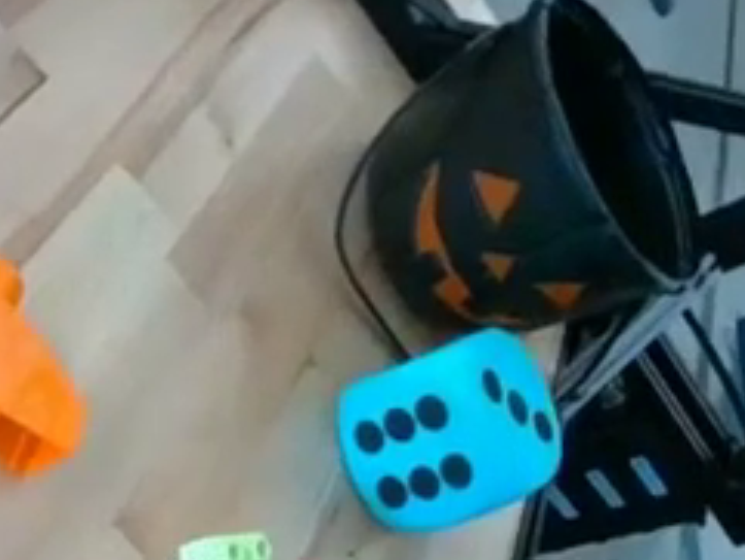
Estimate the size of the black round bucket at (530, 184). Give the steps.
True size: about 15.5 cm
Edge pixels: (447, 65), (603, 314)
Apparent size = sqrt((603 - 447)^2 + (314 - 65)^2) = 294 px
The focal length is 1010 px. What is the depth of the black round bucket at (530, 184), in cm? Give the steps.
Depth = focal length * true size / apparent size = 1010 * 15.5 / 294 = 53.2 cm
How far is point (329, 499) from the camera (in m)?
0.482
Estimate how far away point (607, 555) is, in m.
2.580
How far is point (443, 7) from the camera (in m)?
0.659
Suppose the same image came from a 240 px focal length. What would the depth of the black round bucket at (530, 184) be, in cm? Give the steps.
Depth = focal length * true size / apparent size = 240 * 15.5 / 294 = 12.7 cm
